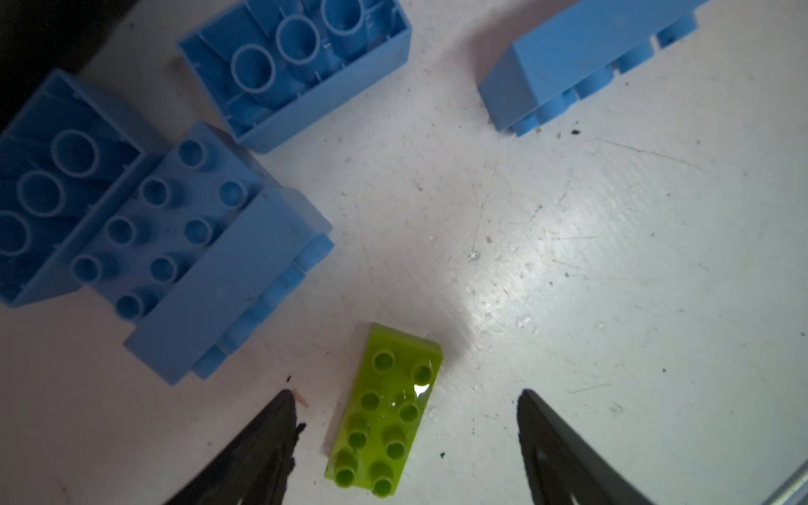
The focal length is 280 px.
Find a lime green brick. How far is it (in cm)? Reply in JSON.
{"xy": [385, 407], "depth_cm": 11.6}
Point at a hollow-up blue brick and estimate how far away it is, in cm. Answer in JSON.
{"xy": [80, 148], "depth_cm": 8.8}
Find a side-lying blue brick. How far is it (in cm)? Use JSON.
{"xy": [282, 58], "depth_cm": 9.5}
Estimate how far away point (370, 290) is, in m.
0.120
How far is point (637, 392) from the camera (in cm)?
13.5
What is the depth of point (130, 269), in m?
0.094
